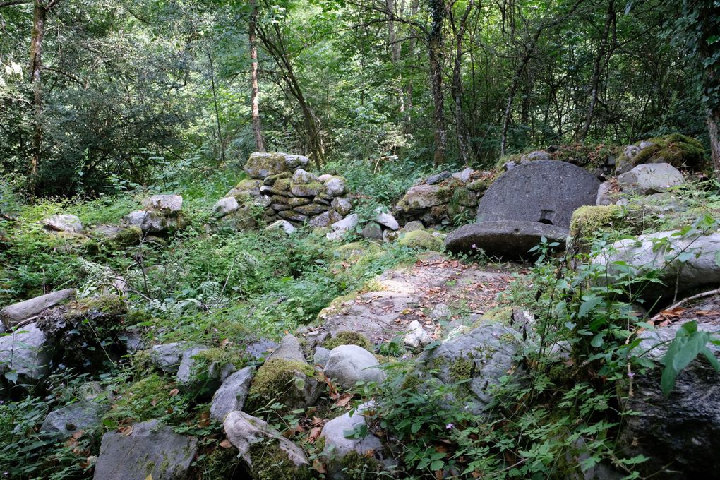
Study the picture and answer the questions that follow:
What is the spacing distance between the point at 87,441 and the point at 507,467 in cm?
250

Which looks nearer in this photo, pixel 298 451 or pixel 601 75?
pixel 298 451

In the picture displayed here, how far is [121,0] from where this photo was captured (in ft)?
37.4

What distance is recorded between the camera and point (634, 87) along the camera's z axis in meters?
9.09

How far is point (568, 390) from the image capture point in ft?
6.00

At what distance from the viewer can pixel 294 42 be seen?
12711mm

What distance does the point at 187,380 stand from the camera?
264cm

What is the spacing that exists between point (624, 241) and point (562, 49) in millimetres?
9226

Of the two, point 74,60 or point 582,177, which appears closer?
point 582,177

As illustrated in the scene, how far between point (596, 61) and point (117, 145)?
11.7 metres

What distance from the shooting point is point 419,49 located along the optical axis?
37.3ft

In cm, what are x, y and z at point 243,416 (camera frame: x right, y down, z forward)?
(-66, 100, 226)

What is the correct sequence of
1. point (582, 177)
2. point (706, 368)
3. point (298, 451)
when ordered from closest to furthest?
point (706, 368)
point (298, 451)
point (582, 177)

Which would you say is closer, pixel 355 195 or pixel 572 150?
pixel 572 150

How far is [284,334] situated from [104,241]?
4.28 metres

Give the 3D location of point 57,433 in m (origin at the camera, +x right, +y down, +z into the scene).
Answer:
(-1.95, 1.25, 2.57)

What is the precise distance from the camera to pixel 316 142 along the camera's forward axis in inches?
496

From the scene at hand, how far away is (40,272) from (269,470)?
16.2 feet

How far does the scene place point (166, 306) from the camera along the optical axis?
13.6 ft

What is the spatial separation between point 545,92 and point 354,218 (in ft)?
20.0

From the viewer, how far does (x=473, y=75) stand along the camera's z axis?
9.88 m

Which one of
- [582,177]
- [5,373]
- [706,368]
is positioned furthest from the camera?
[582,177]

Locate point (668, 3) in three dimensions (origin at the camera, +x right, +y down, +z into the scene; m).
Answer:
(5.02, -3.84, 6.47)
